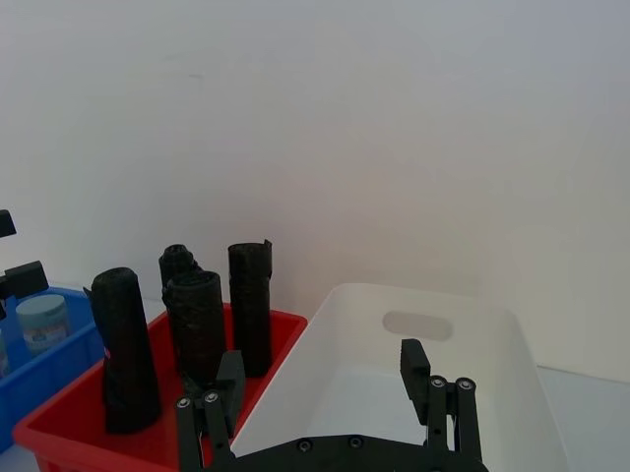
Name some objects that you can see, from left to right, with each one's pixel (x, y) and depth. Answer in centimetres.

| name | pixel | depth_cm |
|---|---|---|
| blue plastic bin | [31, 383] | 37.8 |
| light blue jar | [43, 319] | 44.9 |
| red plastic bin | [67, 434] | 34.0 |
| black plastic bag roll | [131, 401] | 37.3 |
| black plastic bag roll | [176, 259] | 41.4 |
| black plastic bag roll | [193, 300] | 34.3 |
| black plastic bag roll | [250, 264] | 41.6 |
| white plastic bin | [342, 377] | 46.6 |

